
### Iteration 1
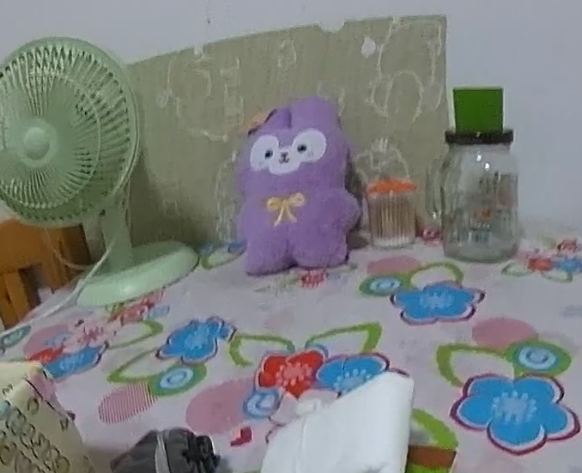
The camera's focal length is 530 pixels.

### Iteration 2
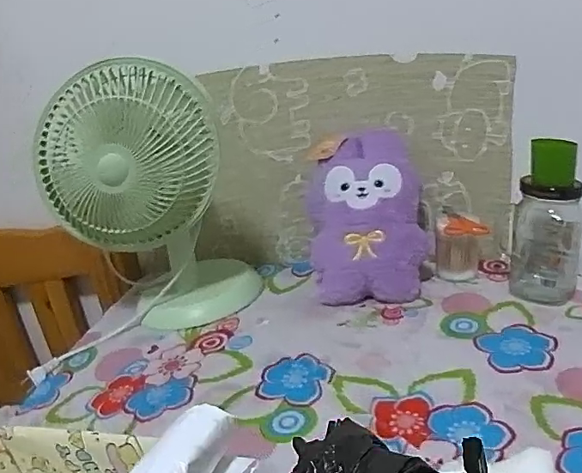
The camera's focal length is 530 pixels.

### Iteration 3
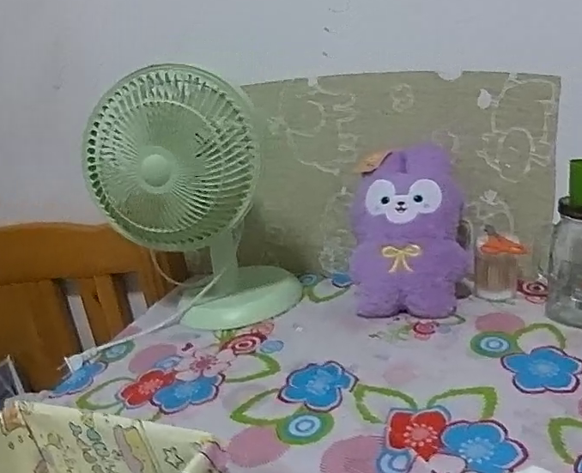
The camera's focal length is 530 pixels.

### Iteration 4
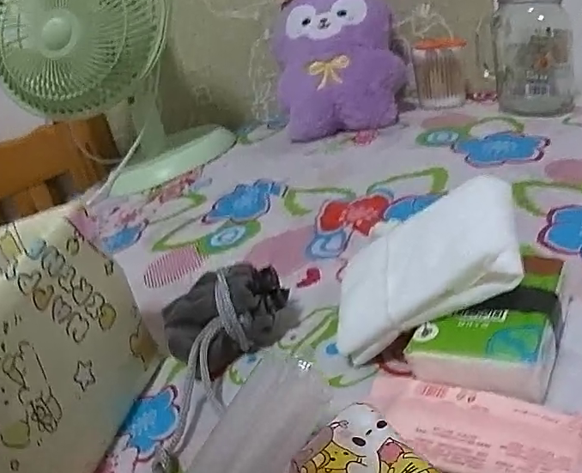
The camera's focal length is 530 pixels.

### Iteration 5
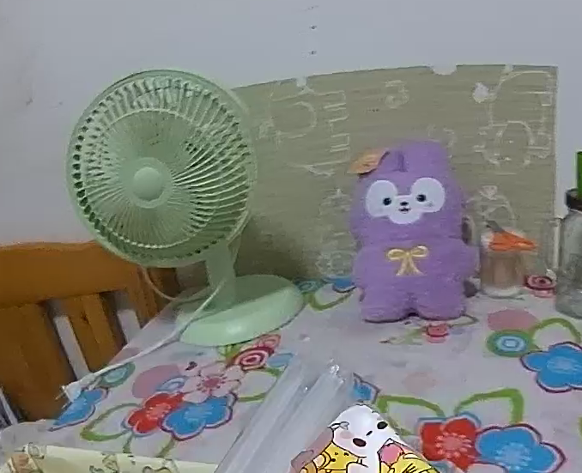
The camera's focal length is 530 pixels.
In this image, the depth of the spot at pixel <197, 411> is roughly 0.500 m.
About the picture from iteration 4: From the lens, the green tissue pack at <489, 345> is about 0.181 m away.
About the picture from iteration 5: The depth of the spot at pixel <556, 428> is 0.367 m.
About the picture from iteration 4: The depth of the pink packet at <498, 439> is 0.161 m.
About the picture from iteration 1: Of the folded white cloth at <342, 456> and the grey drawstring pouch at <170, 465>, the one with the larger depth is the grey drawstring pouch.
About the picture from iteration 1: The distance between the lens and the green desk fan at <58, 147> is 0.535 m.
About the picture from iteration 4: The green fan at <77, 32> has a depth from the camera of 0.492 m.
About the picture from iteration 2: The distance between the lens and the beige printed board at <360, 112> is 0.693 m.
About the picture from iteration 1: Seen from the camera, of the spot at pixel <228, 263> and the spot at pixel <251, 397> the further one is the spot at pixel <228, 263>.
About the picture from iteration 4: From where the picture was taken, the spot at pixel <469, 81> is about 0.603 m away.
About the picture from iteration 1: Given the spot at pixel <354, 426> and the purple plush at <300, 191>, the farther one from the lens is the purple plush at <300, 191>.
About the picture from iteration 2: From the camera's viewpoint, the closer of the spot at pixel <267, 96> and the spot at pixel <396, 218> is the spot at pixel <396, 218>.
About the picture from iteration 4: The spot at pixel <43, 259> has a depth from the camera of 0.213 m.
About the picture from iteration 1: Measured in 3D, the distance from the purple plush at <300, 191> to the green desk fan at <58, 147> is 0.277 m.
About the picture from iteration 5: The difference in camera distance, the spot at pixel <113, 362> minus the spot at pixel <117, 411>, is 0.116 m.
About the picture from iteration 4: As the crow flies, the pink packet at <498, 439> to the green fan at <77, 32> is 0.532 m.
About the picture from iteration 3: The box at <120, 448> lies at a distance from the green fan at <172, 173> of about 0.319 m.
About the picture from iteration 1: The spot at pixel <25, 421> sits 0.235 m from the camera.
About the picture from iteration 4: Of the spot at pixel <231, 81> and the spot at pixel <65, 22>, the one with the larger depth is the spot at pixel <231, 81>.
